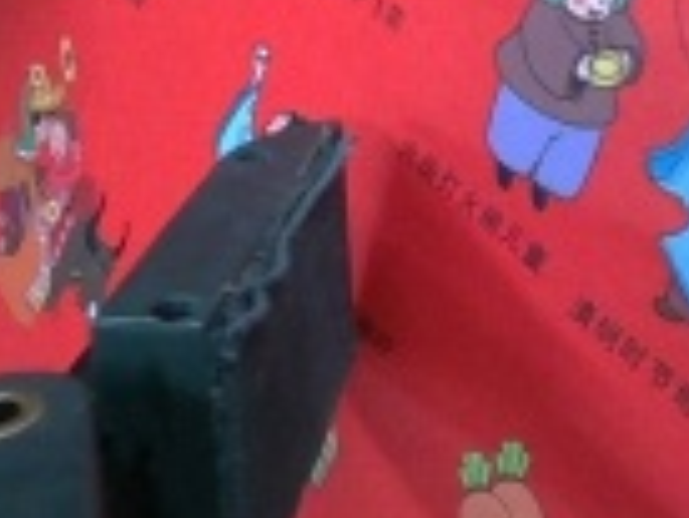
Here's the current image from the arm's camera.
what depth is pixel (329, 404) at 90 millimetres.
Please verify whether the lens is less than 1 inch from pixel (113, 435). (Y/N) N.
